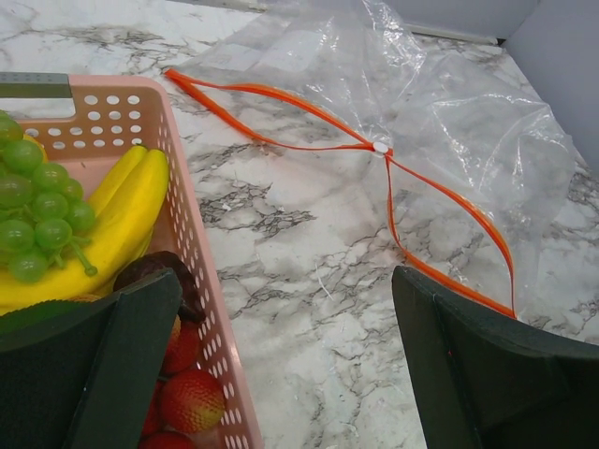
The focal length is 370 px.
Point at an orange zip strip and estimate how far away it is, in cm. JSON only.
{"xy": [188, 83], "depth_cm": 39.5}
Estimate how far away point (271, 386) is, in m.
0.290
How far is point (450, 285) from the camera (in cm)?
39.6
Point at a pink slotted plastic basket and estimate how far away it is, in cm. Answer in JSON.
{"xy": [122, 111], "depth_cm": 28.9}
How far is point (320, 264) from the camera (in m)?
0.357
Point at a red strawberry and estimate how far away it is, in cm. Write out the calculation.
Position in the image: (192, 399)
Endpoints: (160, 401), (224, 401)
Size in the image = 224 − 160 = 64 px
Physical size ≈ 3.7 cm
Distance = focal length × physical size / size in the image = 370 × 3.7 / 64 = 21.4 cm
